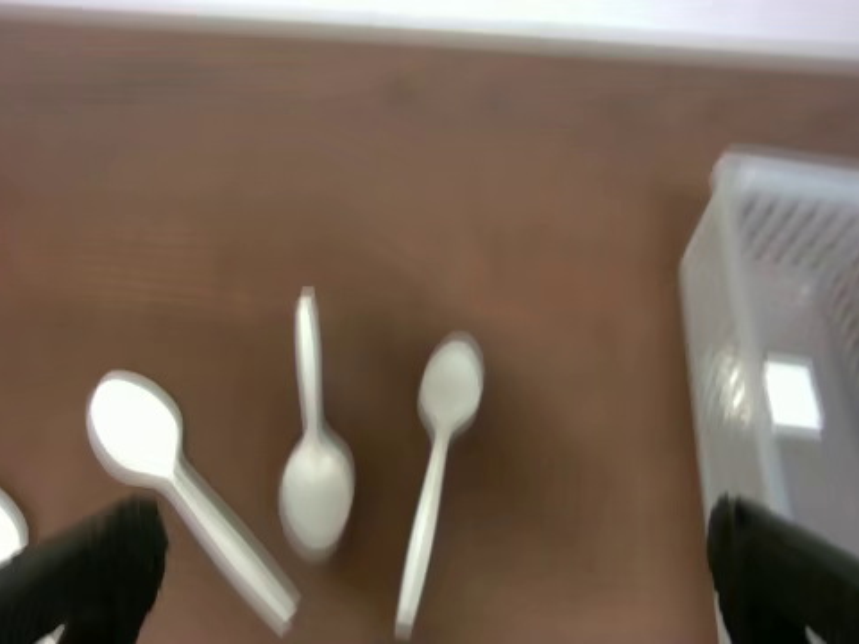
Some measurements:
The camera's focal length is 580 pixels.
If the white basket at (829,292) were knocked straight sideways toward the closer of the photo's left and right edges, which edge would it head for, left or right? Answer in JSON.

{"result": "right"}

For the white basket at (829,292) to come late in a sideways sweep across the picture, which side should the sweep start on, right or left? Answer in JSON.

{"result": "left"}

